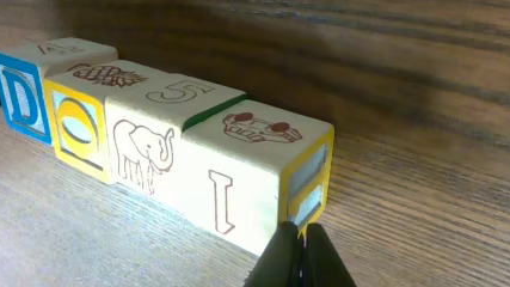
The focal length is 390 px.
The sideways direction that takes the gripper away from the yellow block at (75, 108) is right.
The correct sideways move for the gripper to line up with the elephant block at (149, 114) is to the left.
